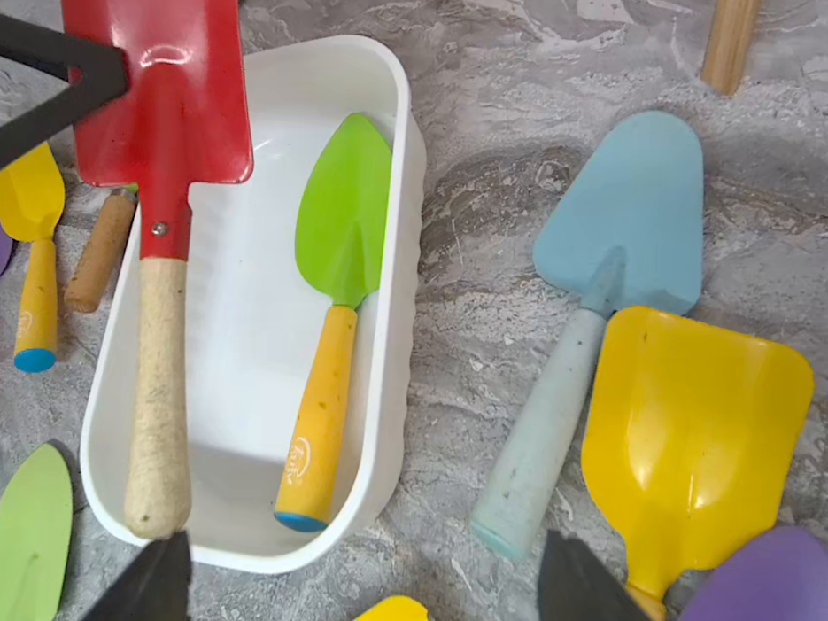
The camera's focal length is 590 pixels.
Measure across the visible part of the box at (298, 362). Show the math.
Real size ~ 25.9 cm
Endpoints: (289, 569), (314, 41)
Size in the image = sqrt((314 - 289)**2 + (569 - 41)**2) = 529 px
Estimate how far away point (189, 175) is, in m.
0.229
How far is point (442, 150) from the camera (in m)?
0.352
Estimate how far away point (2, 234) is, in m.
0.492
